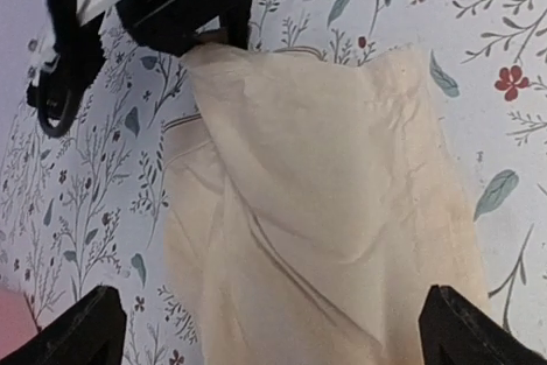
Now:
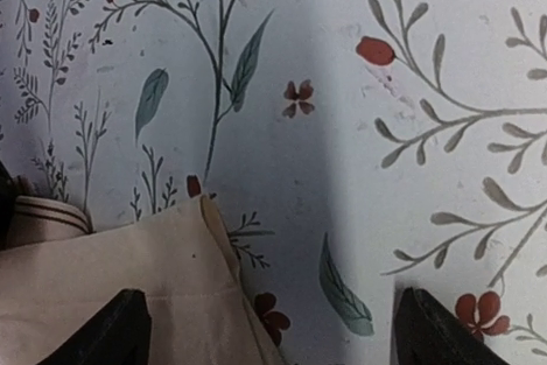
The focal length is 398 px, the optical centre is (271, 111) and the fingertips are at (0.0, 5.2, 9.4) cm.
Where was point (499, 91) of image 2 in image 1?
out of view
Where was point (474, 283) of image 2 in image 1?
[506, 62]
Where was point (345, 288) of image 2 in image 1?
[443, 73]
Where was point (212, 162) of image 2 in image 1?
[374, 29]
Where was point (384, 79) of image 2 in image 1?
out of view
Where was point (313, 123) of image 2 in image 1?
[424, 6]
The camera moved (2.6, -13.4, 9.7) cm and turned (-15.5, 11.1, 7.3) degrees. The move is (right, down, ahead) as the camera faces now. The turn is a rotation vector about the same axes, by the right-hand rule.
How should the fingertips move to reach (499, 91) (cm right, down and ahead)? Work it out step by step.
Match in image 1: out of view, so can't triangulate
Depth ≈ 9.0 cm
Right of the camera ≈ 5.8 cm
Down from the camera ≈ -0.5 cm
Offset = (right, down, depth) - fingertips = (5.8, -0.5, 9.0) - (0.0, 5.2, 9.4) = (5.8, -5.7, -0.4) cm
Is that point where the fingertips would close? no
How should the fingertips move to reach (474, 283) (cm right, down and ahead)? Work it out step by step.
Match in image 1: (506, 62)
Lens distortion: too large to triangulate
Depth ≈ 8.8 cm
Right of the camera ≈ 5.3 cm
Down from the camera ≈ 4.5 cm
Offset = (right, down, depth) - fingertips = (5.3, 4.5, 8.8) - (0.0, 5.2, 9.4) = (5.3, -0.7, -0.6) cm
Is that point where the fingertips would close? no
